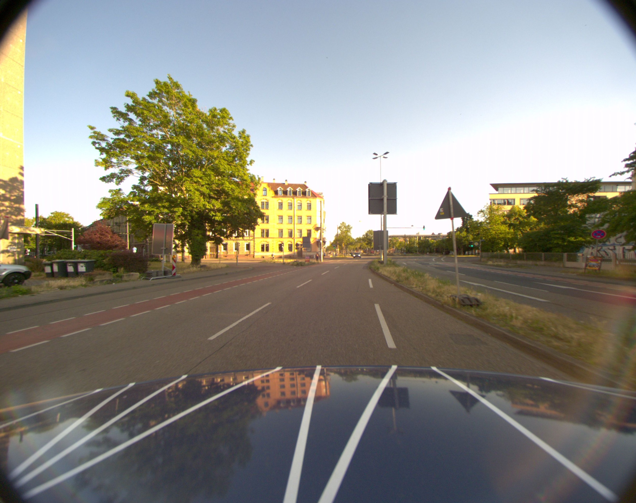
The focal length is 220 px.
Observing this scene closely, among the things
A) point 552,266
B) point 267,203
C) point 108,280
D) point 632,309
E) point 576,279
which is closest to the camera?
point 632,309

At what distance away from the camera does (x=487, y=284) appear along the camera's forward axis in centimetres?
1094

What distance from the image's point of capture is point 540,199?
896 inches

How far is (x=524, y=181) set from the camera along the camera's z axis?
65477 mm

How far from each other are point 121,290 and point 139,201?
11.0m

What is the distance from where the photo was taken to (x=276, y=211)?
180 ft

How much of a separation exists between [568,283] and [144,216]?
30094mm

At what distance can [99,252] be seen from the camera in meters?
14.8

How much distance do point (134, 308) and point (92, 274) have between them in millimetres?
9153

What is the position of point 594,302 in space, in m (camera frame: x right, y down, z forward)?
(8.77, 1.56, 7.12)

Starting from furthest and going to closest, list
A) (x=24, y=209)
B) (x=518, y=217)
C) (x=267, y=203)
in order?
1. (x=267, y=203)
2. (x=518, y=217)
3. (x=24, y=209)

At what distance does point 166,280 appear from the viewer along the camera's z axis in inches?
551

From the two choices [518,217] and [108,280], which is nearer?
[108,280]

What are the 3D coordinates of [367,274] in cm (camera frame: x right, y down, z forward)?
(334, 144, 1543)

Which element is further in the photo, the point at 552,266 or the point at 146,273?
the point at 552,266

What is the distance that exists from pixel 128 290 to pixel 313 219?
46.6 metres

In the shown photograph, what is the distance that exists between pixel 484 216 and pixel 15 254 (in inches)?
2381

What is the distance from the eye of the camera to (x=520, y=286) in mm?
10109

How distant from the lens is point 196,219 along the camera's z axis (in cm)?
2093

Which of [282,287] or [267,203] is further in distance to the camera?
[267,203]

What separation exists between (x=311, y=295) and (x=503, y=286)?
884 centimetres

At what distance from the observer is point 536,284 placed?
11031 millimetres

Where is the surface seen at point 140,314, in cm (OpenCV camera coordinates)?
(-526, 178, 656)
